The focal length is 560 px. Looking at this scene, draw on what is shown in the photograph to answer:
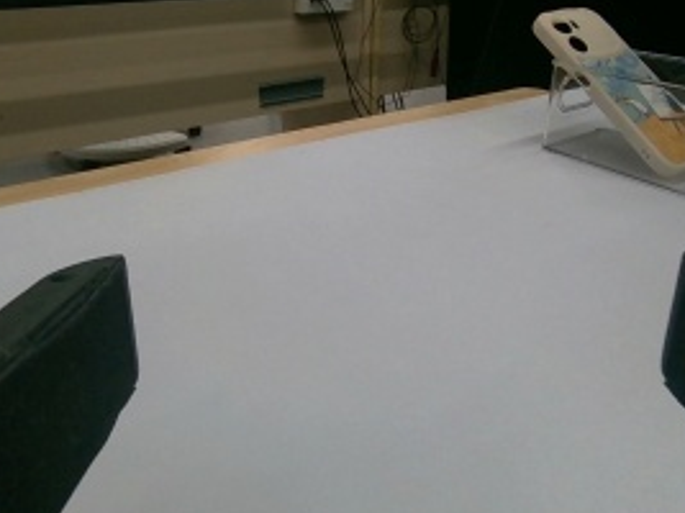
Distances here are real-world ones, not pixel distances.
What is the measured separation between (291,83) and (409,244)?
1386 mm

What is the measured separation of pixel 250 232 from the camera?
341mm

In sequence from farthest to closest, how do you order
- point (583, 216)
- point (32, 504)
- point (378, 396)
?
point (583, 216), point (378, 396), point (32, 504)

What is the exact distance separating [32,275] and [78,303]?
26.1 centimetres

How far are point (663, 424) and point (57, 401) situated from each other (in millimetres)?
213

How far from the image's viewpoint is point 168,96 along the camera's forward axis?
143.9 cm

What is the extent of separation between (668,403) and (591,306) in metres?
0.065

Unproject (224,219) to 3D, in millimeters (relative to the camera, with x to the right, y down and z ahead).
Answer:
(-76, -24, 357)

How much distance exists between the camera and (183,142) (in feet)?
6.736

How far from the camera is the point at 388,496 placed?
0.182m

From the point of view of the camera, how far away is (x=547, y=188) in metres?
0.402

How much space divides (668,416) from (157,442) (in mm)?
190

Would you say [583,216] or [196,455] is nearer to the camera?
[196,455]

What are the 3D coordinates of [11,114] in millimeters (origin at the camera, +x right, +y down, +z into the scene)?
(-762, -328, 1263)

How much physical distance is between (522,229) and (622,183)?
11.9 centimetres

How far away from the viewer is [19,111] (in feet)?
4.165

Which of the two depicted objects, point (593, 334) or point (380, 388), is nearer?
point (380, 388)

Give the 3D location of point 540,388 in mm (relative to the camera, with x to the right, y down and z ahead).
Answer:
(79, 53, 225)

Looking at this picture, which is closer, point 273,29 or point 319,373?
point 319,373

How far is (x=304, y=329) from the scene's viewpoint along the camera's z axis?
0.845 feet

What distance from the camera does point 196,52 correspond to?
1.422 m

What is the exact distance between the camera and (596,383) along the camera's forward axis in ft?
0.744

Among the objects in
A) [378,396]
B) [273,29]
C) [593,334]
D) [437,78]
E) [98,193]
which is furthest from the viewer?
[437,78]
